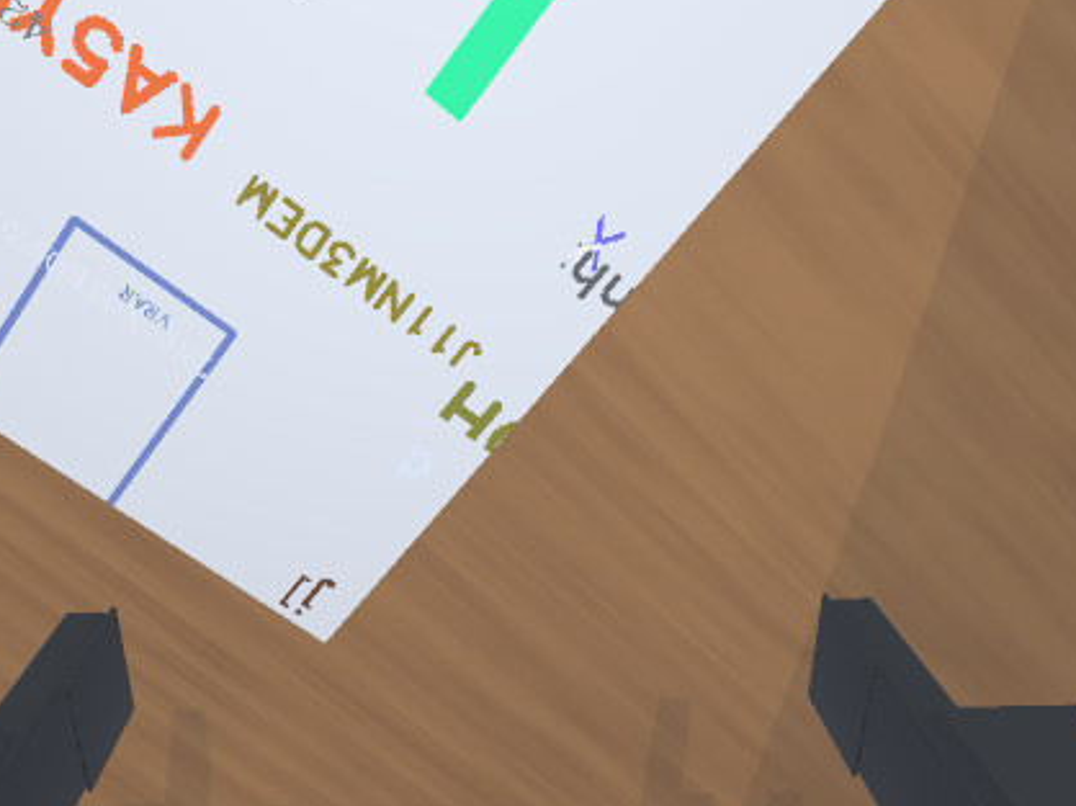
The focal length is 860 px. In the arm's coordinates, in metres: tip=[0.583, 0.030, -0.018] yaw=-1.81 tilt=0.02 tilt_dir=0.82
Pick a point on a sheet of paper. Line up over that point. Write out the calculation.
Sheet of paper: at (243, 39)
Going straight down, the gripper lands at: (473, 484)
Gap right in the picture ≈ -0.041 m
Gap up in the picture ≈ 0.090 m
Picture right, in the arm's axes = (cos(yaw), sin(yaw)) = (cos(-1.81), sin(-1.81)) = (-0.237, -0.972)
Picture up, in the arm's axes = (-sin(yaw), cos(yaw)) = (0.972, -0.237)
Move = gap right × picture right + gap up × picture up = -0.041 × (-0.237, -0.972) + 0.090 × (0.972, -0.237) = (0.097, 0.019) m
New position = tip + move = (0.583, 0.030) + (0.097, 0.019) = (0.680, 0.049) m
Length of the move = √(0.097² + 0.019²) = 0.099 m
Lined up already (within 0.02 m)? 0.099 ≥ 0.02, so no
